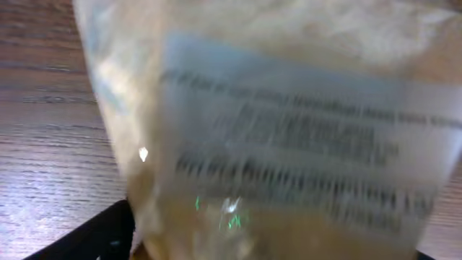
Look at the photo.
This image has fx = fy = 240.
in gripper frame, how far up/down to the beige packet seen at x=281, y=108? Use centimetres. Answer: up by 4 centimetres
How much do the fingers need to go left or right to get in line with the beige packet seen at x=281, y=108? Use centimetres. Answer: right by 2 centimetres
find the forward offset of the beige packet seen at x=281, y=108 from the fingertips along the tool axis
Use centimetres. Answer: about 2 centimetres
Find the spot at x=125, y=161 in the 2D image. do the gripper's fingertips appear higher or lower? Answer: lower
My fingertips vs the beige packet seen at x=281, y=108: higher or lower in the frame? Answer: lower
